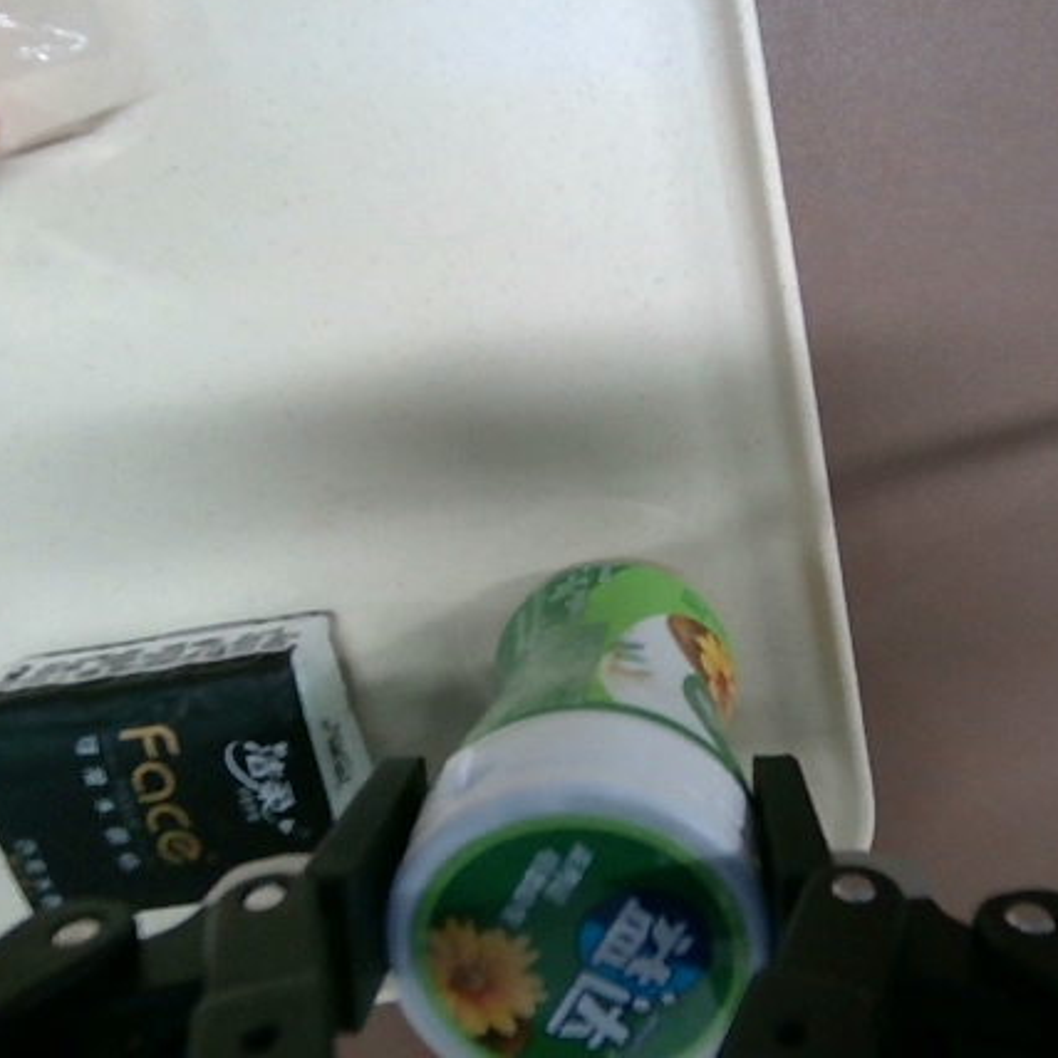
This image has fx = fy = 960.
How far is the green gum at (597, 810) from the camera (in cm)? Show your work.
True size ≈ 4.5 cm
Edges: (422, 810), (749, 810)
Size in pixels = 749 - 422 = 327 px
Distance from the camera = focal length * true size / size in pixels = 960 * 4.5 / 327 = 13.2 cm
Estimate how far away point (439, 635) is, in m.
0.213
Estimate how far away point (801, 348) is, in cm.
19.6
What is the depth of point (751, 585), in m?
0.209
